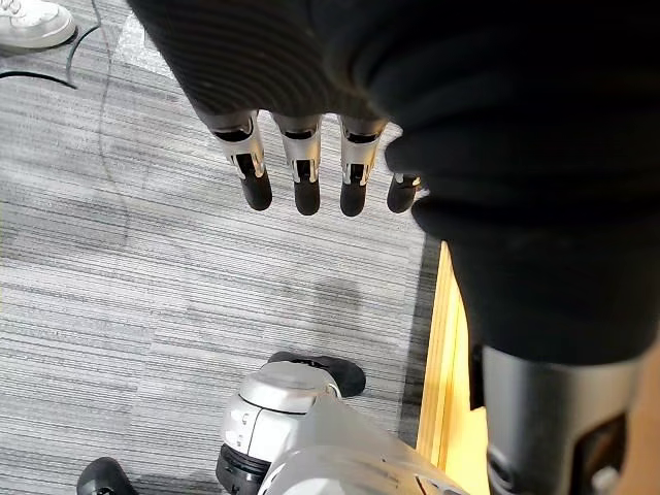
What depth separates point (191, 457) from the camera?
0.509 m

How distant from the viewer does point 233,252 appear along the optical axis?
0.570 metres

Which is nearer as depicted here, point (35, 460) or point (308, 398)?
point (308, 398)

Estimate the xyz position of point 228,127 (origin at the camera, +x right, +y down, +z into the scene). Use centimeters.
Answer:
(-4.0, -4.6, 11.2)

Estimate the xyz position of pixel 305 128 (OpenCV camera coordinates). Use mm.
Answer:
(-13, -48, 117)

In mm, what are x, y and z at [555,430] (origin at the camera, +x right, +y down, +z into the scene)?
(39, 32, 56)

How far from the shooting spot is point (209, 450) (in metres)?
0.514

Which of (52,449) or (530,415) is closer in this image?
(530,415)

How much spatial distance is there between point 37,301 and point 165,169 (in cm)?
30.0

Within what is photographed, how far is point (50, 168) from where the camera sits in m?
0.544

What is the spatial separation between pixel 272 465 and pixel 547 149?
7.80 inches

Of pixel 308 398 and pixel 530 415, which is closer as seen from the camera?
pixel 530 415

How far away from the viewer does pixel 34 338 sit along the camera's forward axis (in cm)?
49.8

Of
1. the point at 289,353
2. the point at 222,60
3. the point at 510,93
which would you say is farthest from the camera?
the point at 289,353

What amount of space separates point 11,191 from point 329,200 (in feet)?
1.807

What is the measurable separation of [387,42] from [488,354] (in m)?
0.060

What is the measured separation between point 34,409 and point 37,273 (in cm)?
21.7

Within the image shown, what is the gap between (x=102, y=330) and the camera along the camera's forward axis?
516 millimetres

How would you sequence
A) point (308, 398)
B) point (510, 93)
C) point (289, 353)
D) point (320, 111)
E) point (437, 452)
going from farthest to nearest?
point (289, 353)
point (437, 452)
point (308, 398)
point (320, 111)
point (510, 93)

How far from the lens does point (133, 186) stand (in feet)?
1.842

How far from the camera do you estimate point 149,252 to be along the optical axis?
1.790ft

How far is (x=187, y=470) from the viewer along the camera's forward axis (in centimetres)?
50.6

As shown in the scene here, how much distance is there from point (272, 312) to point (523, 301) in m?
0.540
